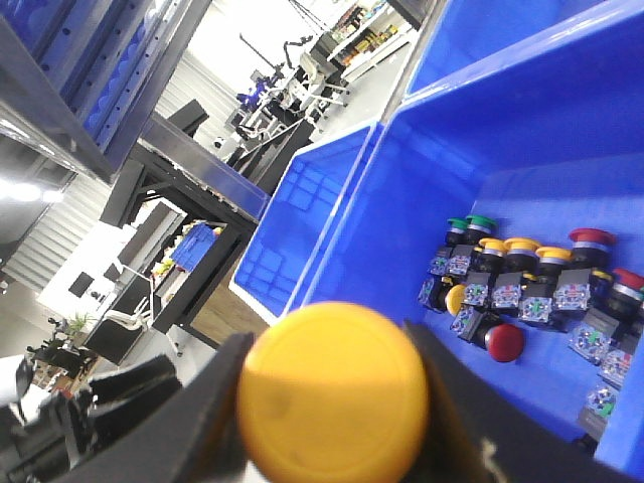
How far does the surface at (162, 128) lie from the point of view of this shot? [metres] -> 0.984
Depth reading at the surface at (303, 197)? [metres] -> 1.044
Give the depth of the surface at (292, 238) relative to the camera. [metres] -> 1.034
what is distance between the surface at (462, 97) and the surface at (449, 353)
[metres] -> 0.459
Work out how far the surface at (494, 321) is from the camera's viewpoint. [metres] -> 0.508
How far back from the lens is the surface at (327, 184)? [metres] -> 1.055
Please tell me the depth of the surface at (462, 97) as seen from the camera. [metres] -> 0.509
